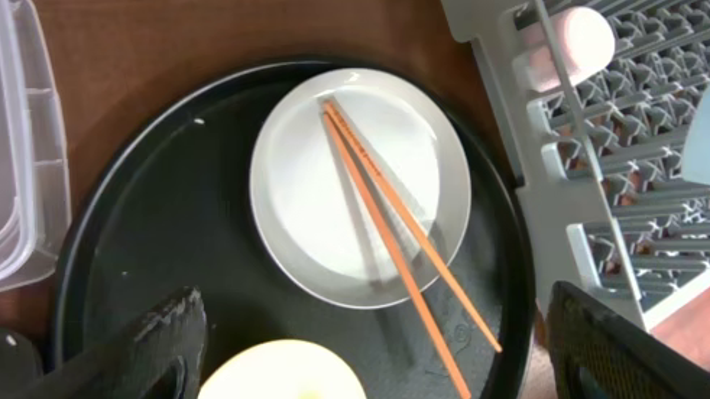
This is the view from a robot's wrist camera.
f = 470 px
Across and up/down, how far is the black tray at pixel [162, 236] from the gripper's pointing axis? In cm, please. left by 15, then down by 12
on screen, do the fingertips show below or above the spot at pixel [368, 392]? above
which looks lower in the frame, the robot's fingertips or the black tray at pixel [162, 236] the robot's fingertips
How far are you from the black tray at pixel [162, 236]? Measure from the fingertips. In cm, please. 27
